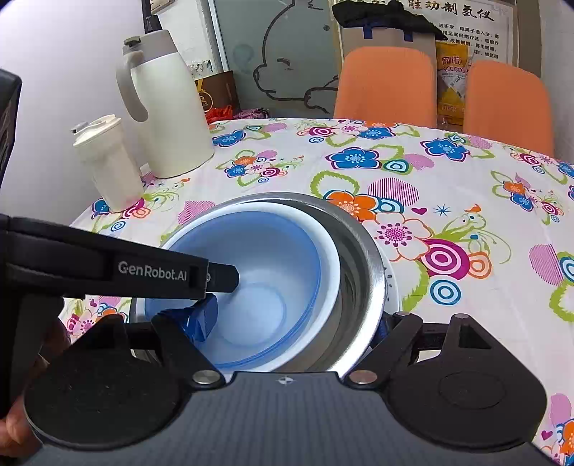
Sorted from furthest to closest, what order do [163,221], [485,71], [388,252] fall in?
[485,71], [163,221], [388,252]

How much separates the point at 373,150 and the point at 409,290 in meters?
0.26

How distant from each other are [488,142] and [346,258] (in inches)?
18.33

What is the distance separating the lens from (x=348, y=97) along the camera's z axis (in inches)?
32.94

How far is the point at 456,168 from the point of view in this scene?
320 mm

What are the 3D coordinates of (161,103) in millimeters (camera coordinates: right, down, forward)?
(-194, -201, 344)

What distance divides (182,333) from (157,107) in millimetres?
389

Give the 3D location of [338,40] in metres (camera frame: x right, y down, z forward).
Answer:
(0.261, -0.992, 1.098)

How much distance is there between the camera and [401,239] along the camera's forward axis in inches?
9.36

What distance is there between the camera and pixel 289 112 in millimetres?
1549

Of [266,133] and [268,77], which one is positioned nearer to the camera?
[266,133]

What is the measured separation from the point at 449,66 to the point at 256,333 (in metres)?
1.30

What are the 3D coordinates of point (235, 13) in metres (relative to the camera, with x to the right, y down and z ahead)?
(-0.318, -1.345, 1.200)

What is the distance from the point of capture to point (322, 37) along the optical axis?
1.15 meters

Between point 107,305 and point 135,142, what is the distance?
0.29m

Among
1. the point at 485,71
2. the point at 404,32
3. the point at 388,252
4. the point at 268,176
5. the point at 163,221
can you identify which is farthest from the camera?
the point at 404,32

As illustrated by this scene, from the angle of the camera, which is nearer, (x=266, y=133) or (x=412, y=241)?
(x=412, y=241)

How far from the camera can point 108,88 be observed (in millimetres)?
484

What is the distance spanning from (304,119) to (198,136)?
237 mm

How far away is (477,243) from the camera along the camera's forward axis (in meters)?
0.21

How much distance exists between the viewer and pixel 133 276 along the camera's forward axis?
0.246 feet

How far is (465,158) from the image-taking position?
338 mm

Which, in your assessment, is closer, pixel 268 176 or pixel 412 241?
pixel 412 241
